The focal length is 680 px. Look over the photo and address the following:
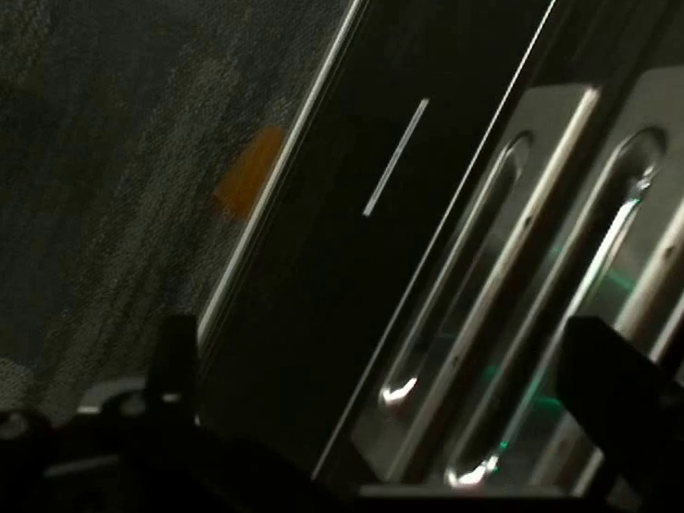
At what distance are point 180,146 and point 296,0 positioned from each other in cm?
25.2

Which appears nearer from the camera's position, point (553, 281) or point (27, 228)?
point (553, 281)

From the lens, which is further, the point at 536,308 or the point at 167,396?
the point at 536,308

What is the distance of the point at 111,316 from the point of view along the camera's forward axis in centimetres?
92.8

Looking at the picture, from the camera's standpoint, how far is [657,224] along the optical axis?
0.793ft

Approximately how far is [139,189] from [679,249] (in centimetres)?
77.8

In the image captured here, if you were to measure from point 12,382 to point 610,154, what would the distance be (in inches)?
34.40

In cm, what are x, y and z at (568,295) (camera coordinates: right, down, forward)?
(8.0, 1.4, 25.6)

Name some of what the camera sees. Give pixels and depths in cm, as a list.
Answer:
- drawer handle (592,270): 25.3 cm

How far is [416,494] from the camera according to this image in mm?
101

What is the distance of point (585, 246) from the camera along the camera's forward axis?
0.849ft

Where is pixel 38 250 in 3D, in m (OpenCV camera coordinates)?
(-0.412, -0.008, 0.880)

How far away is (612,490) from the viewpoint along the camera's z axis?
0.227 m

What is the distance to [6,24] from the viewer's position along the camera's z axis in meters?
0.806

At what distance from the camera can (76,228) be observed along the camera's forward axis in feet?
2.919

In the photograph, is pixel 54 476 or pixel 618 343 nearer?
pixel 54 476

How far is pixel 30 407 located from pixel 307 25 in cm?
65.9

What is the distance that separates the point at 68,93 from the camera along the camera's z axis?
848 mm
